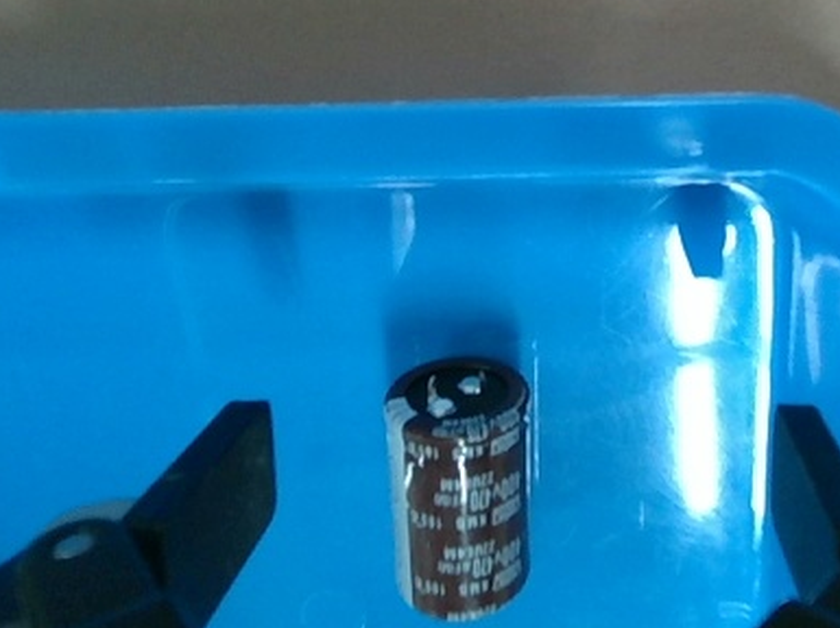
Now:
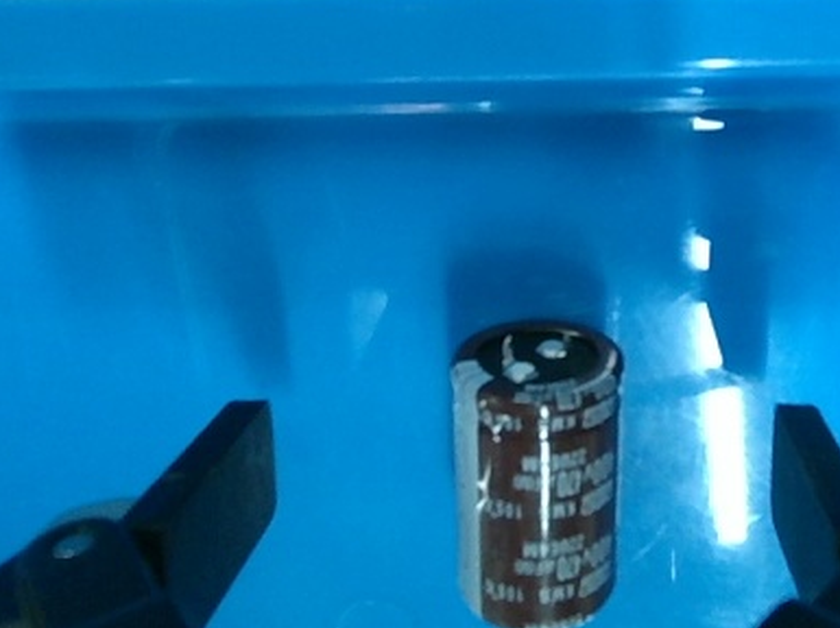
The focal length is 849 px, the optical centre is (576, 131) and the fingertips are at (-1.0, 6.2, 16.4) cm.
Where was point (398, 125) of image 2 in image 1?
[362, 201]
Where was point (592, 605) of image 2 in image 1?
[506, 595]
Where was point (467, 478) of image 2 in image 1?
[398, 495]
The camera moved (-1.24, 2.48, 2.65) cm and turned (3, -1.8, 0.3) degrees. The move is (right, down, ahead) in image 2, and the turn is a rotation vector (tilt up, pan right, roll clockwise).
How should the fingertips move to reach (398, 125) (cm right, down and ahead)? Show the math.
In image 1: (362, 201)
Lens distortion: small
With the camera's turn undone = (362, 201) rotated by (-3, 1.8, -0.3) degrees = (390, 246)
Parallax in y = 246 − 125 = 121 px
Pixels from centre = 246 − 131 = 115 px
Depth = (focal length × move down − pixels from centre × move ahead) / parallax = (849 × 2.48 − 115 × 2.65) / 121 = (2105.52 − 304.75) / 121 = 1800.77 / 121 = 14.9 cm
Right of the camera = (x − centre x) × depth / focal length = (398 − 576) × 14.9 / 849 = -3.1 cm
Down from the camera = (y − centre y) × depth / focal length = (125 − 131) × 14.9 / 849 = -0.1 cm
Offset = (right, down, depth) − fingertips = (-3.1, -0.1, 14.9) − (-1.0, 6.2, 16.4) = (-2.1, -6.3, -1.5) cm
Between the fingers? no
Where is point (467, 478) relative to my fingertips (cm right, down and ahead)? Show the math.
In image 1: (398, 495)
Lens distortion: small
With the camera's turn undone = (398, 495) rotated by (-3, 1.8, -0.3) degrees = (424, 547)
Parallax in y = 547 − 478 = 69 px
Pixels from centre = 547 − 131 = 416 px
Depth = (focal length × move down − pixels from centre × move ahead) / parallax = (849 × 2.48 − 416 × 2.65) / 69 = (2105.52 − 1102.4) / 69 = 1003.12 / 69 = 14.5 cm
Right of the camera = (x − centre x) × depth / focal length = (467 − 576) × 14.5 / 849 = -1.9 cm
Down from the camera = (y − centre y) × depth / focal length = (478 − 131) × 14.5 / 849 = 5.9 cm
Offset = (right, down, depth) − fingertips = (-1.9, 5.9, 14.5) − (-1.0, 6.2, 16.4) = (-0.9, -0.3, -1.9) cm
Between the fingers? yes
